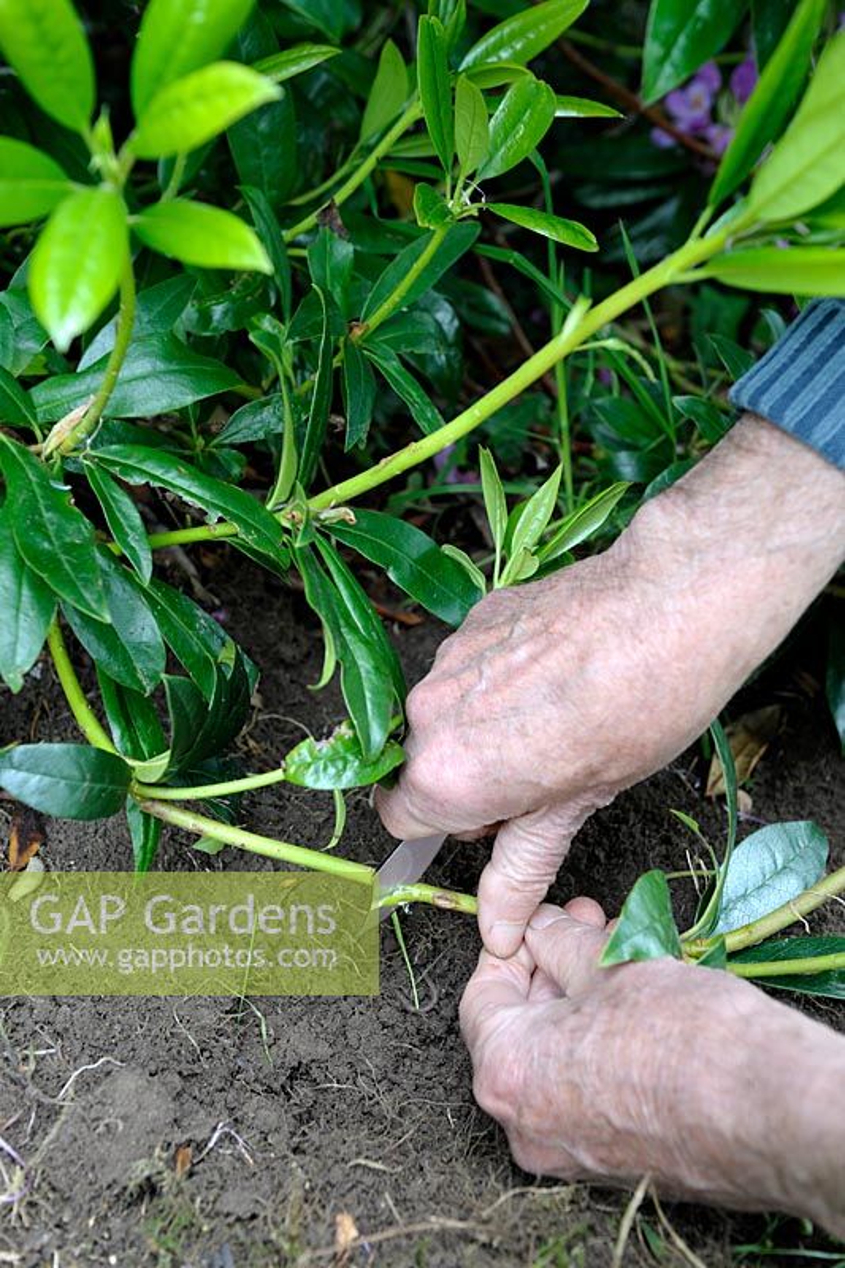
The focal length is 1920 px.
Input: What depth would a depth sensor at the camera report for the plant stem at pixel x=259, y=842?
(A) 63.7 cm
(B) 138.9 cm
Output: A
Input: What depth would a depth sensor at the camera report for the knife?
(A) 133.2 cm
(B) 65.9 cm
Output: B
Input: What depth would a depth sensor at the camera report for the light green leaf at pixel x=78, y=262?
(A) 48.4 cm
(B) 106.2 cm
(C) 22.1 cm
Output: A
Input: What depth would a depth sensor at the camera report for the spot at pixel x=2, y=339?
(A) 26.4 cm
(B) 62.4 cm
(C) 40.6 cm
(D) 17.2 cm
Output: B
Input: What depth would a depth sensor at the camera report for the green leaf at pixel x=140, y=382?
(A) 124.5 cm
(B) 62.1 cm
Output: B
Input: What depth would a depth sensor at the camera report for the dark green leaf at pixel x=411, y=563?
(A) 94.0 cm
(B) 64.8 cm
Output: B
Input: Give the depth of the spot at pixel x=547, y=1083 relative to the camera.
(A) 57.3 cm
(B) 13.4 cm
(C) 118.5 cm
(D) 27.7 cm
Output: A
